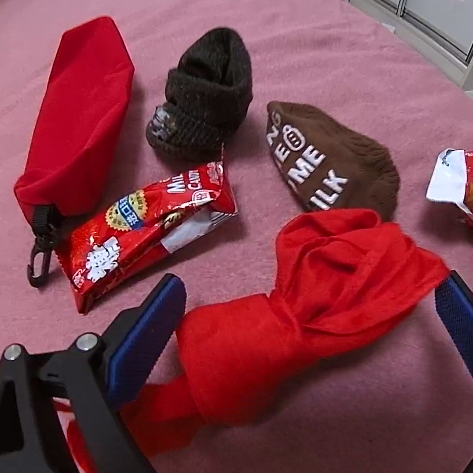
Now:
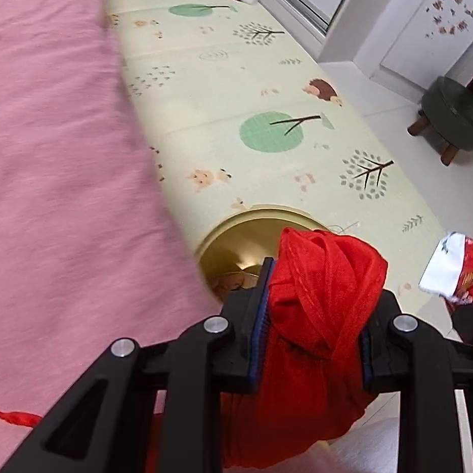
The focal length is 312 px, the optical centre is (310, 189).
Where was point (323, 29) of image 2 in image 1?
[463, 59]
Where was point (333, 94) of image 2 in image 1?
out of view
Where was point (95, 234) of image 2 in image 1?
out of view
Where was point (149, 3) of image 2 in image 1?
hidden
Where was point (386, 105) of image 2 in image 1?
out of view
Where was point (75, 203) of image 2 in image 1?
out of view
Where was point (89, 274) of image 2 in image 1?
out of view
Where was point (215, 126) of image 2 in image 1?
hidden
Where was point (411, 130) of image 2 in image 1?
out of view
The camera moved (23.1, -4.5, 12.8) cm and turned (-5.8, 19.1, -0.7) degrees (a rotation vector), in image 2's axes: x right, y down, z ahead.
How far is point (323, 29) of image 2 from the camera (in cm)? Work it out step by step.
Same point in image 1: (463, 59)
Lens distortion: too large to triangulate
Estimated depth: about 118.2 cm
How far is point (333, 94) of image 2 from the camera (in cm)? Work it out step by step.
Same point in image 1: out of view, so can't triangulate
Estimated depth: about 115.2 cm
